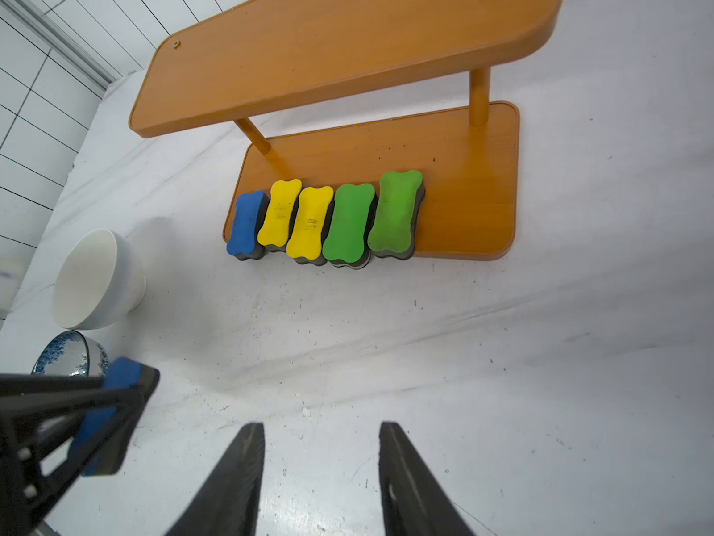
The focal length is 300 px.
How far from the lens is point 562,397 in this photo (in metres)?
0.213

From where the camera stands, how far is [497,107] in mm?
286

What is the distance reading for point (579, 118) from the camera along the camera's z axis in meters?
0.269

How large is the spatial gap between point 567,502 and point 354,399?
0.141 m

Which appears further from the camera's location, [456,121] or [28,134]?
[28,134]

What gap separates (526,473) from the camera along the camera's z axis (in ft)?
0.672

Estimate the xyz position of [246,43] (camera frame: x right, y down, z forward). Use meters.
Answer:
(-0.081, -0.152, 0.210)

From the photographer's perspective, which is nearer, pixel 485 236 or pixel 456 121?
pixel 485 236

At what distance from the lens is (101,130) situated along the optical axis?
1.874ft

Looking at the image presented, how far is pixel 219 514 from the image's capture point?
0.057 m

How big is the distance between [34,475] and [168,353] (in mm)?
218

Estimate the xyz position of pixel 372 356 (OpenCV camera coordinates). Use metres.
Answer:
(0.011, 0.069, 0.256)

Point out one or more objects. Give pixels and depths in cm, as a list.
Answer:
- blue eraser [246,223]: 30.9 cm

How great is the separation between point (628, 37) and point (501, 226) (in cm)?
18.6

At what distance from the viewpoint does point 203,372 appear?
0.303m

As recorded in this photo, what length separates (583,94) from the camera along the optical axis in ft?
0.901

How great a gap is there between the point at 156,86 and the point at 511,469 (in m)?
0.382

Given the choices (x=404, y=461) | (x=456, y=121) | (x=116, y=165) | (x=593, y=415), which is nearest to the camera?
(x=404, y=461)
